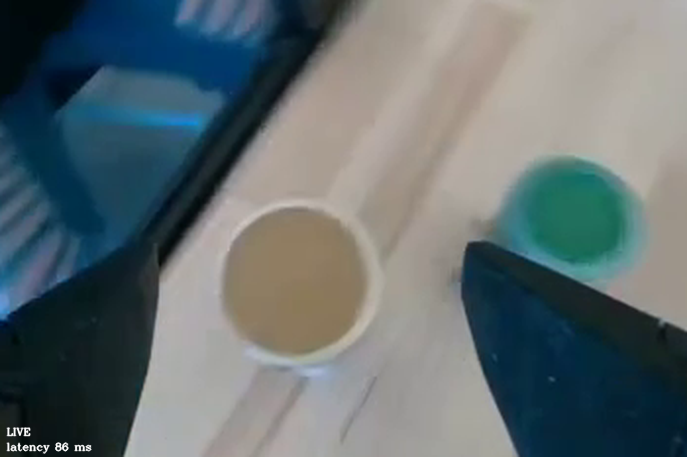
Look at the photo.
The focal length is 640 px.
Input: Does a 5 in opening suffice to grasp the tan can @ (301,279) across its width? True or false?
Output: True.
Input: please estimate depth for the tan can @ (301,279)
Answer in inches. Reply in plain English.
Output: The tan can @ (301,279) sits 8.8 in from the camera.
